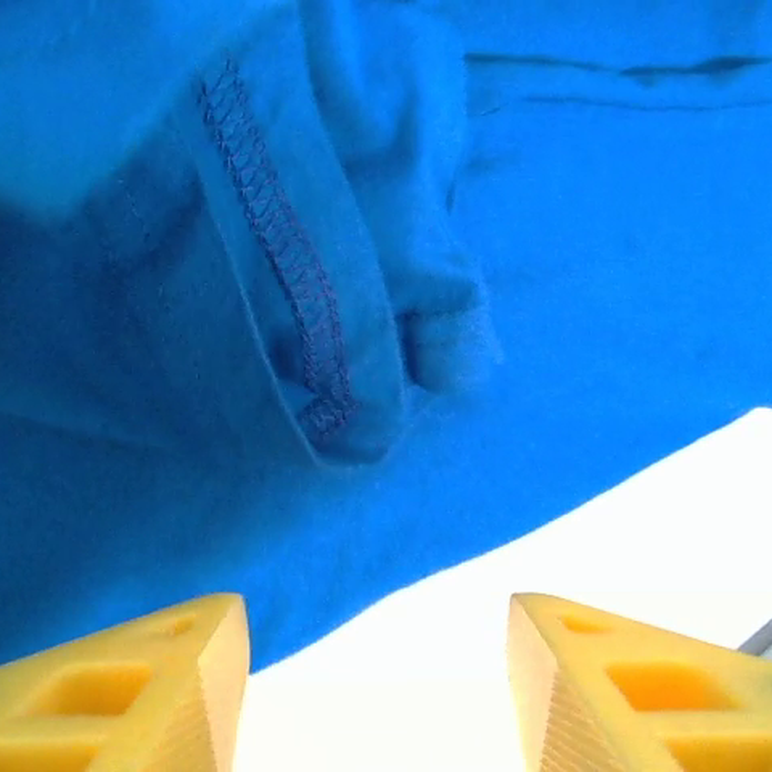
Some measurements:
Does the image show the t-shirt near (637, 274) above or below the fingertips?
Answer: above
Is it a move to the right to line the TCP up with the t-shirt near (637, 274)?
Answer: yes
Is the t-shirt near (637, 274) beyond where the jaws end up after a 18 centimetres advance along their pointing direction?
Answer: no
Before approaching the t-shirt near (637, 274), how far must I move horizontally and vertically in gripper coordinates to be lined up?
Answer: right: 7.8 centimetres, then up: 2.1 centimetres
